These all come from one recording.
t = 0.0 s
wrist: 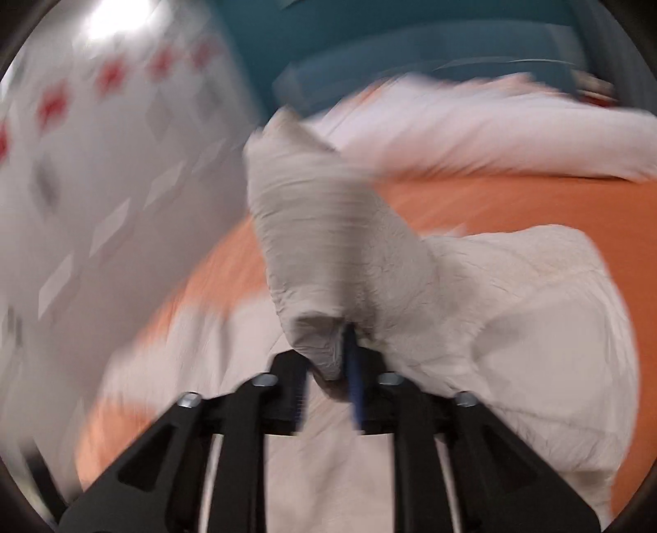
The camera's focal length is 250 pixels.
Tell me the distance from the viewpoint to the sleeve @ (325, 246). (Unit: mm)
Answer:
The distance from the camera to the sleeve @ (325, 246) is 95 mm.
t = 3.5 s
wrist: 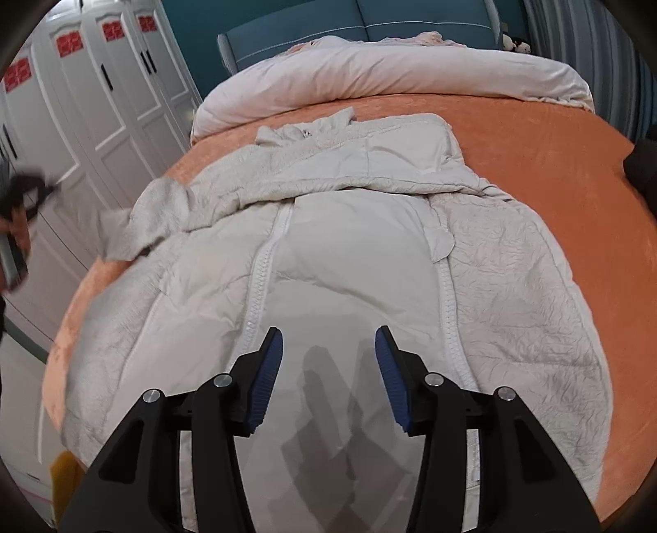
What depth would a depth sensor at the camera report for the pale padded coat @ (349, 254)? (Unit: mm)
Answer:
The estimated depth of the pale padded coat @ (349, 254) from the camera is 177 mm.
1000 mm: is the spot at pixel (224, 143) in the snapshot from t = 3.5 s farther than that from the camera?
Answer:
no
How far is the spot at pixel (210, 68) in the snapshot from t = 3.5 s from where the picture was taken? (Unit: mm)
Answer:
The camera is separated from the spot at pixel (210, 68) in the snapshot from t = 3.5 s by 1355 mm.
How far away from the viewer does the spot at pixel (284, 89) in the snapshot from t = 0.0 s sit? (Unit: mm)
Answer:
The depth of the spot at pixel (284, 89) in the snapshot from t = 0.0 s is 1331 mm.
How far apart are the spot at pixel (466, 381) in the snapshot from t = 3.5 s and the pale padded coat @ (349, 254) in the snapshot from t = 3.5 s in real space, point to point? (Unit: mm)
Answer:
The spot at pixel (466, 381) in the snapshot from t = 3.5 s and the pale padded coat @ (349, 254) in the snapshot from t = 3.5 s are 113 mm apart.
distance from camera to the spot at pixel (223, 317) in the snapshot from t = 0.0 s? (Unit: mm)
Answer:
The z-distance from the camera to the spot at pixel (223, 317) in the snapshot from t = 0.0 s is 460 mm.
